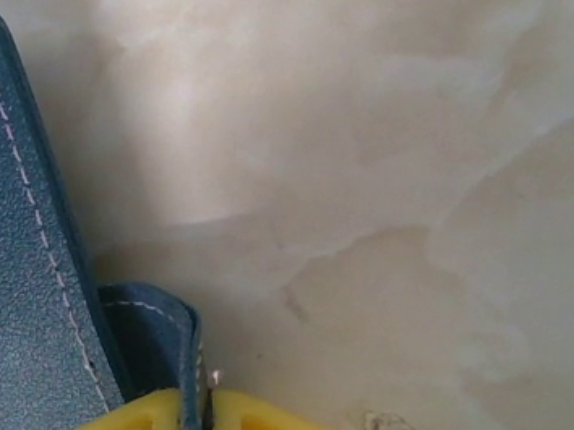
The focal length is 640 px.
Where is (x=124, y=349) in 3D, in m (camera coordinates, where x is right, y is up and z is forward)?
(-0.024, -0.020, 0.093)

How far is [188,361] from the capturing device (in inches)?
3.34

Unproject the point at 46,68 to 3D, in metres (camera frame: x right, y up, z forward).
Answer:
(-0.037, 0.023, 0.094)

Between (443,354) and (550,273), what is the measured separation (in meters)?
0.017

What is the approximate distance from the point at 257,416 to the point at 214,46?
4.9 centimetres

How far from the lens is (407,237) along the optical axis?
86mm

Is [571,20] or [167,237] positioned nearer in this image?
[571,20]

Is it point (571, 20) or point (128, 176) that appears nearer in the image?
point (571, 20)

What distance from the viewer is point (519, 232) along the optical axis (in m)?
0.082

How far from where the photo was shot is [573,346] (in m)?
0.084

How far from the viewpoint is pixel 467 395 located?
0.294 ft

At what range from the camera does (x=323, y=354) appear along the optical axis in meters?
0.094

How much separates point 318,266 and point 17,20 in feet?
0.194

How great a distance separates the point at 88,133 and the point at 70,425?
0.043m

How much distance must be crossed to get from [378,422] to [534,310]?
0.027m

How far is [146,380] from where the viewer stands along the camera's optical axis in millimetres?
94

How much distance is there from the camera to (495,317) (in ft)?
0.281

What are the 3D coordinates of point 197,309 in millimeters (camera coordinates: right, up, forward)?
(-14, -14, 98)

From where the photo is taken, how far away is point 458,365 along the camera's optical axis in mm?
89
